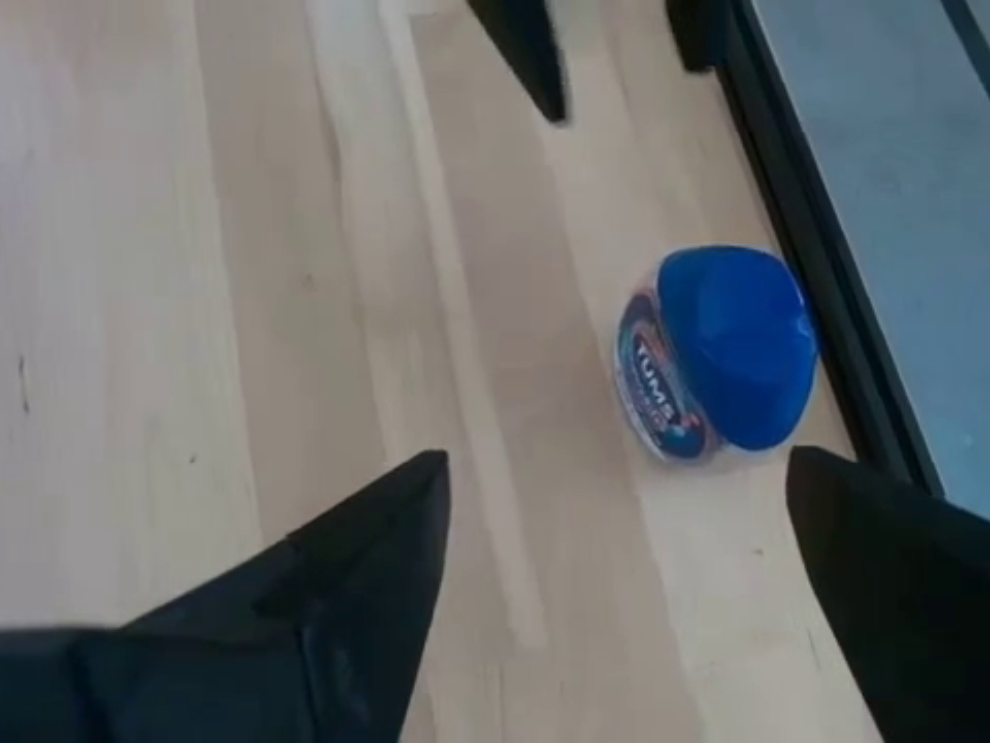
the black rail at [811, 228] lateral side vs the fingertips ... right
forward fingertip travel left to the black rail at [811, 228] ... 22.2 centimeters
